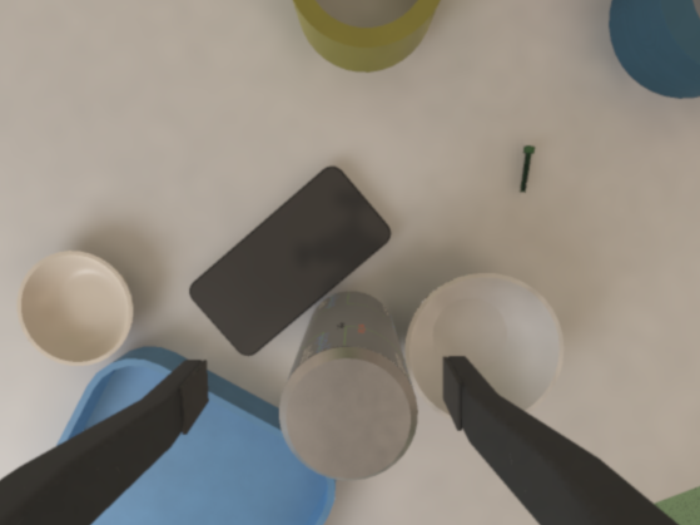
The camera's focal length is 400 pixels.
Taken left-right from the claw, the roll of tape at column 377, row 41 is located 0.026m to the right.
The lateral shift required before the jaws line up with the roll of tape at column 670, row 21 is 0.203m to the right.
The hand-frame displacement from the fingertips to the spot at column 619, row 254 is 0.212m to the right, 0.022m up and 0.152m forward.
